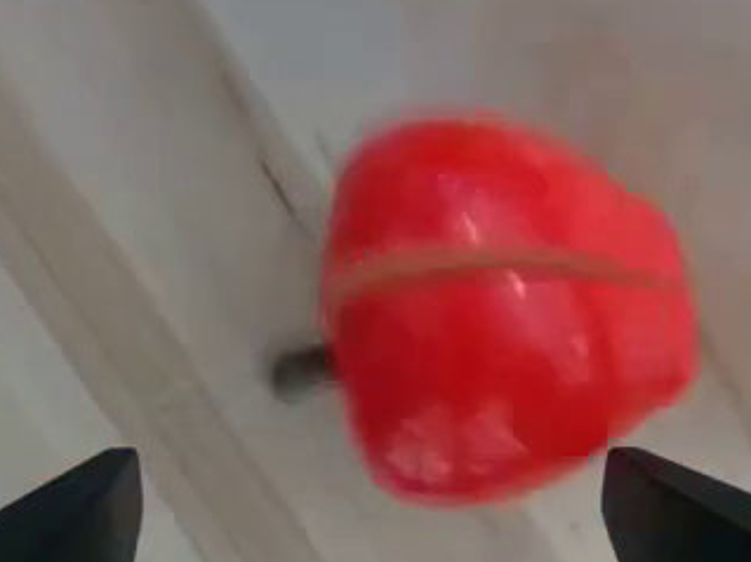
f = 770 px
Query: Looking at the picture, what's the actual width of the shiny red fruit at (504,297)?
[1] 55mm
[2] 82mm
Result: 1
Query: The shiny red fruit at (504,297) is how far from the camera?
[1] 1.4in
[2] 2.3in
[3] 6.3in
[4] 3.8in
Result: 4
